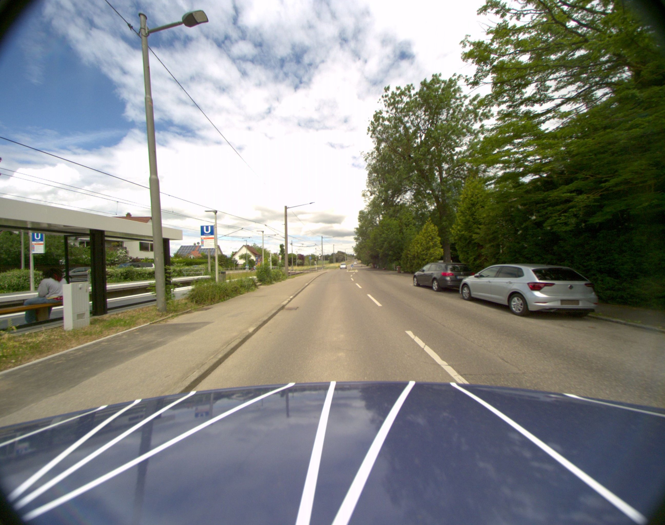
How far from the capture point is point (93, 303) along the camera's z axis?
629 cm

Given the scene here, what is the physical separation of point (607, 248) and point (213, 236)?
51.3ft

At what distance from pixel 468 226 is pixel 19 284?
89.4 feet

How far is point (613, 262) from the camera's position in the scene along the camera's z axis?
741 centimetres

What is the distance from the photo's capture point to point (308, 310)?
332 inches

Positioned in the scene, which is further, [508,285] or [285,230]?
[285,230]

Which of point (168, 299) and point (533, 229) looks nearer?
point (168, 299)

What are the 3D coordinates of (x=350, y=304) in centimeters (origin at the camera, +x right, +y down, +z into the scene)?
(67, 155, 922)

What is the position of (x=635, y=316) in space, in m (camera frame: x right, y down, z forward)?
(8.27, 1.40, 6.41)

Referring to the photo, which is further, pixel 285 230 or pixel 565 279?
pixel 285 230

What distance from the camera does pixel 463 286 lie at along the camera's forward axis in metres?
9.22

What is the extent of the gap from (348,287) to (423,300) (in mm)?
6284

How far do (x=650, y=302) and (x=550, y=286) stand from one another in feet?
11.1

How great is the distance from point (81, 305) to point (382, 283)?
15480 mm

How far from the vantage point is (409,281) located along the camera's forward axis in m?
19.0

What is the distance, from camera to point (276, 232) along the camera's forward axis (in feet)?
96.2

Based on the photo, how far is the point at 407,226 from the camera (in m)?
44.8

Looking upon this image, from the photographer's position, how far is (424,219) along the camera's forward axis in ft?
93.6

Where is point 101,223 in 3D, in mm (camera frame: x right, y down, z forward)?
(-6370, -1154, 6414)

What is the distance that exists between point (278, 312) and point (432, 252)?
18659mm

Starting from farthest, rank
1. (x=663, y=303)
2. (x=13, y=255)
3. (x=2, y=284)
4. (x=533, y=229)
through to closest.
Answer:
1. (x=13, y=255)
2. (x=2, y=284)
3. (x=533, y=229)
4. (x=663, y=303)

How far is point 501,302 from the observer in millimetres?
6992

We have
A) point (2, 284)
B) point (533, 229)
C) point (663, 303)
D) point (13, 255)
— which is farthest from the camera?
point (13, 255)
